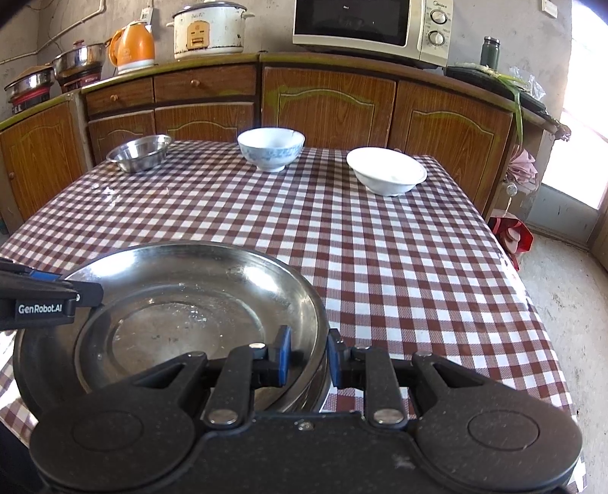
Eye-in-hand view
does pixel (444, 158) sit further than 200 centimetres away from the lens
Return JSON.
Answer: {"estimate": false}
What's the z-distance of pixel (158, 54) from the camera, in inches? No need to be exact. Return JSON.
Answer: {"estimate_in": 38}
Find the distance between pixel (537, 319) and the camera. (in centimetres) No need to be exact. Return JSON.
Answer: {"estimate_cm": 27}
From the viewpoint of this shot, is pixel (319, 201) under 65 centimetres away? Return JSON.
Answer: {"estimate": true}
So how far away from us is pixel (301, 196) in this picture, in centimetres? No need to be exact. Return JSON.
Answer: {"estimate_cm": 47}
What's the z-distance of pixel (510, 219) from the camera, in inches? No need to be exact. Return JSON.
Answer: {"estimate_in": 37}
